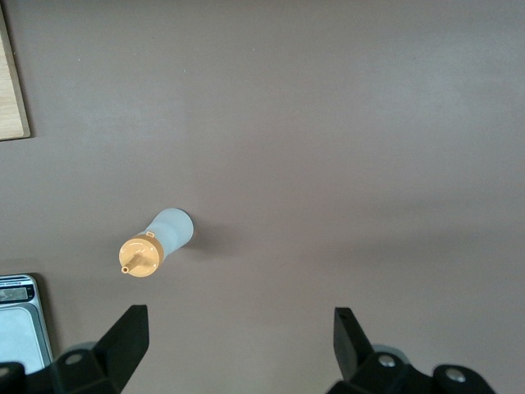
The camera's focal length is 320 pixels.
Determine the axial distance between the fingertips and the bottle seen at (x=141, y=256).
Close to 23.9 cm.
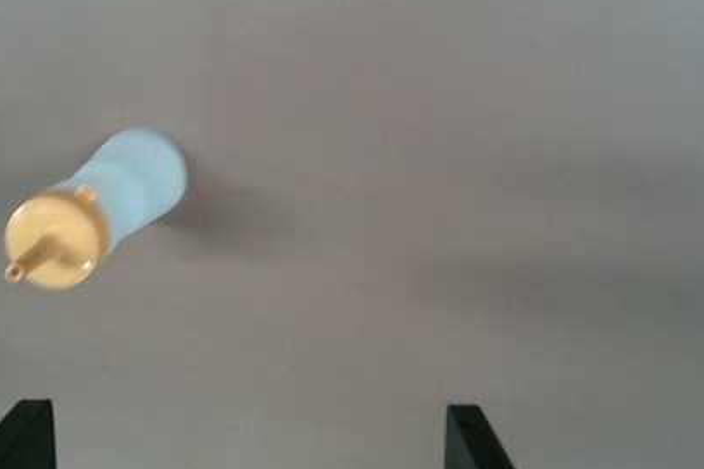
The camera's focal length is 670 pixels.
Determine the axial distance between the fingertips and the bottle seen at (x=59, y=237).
Close to 19.8 cm.
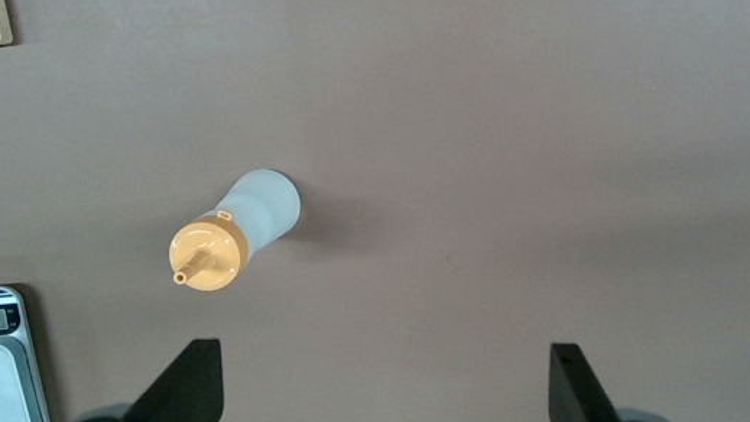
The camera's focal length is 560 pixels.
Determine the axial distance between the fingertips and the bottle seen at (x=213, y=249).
Close to 23.8 cm.
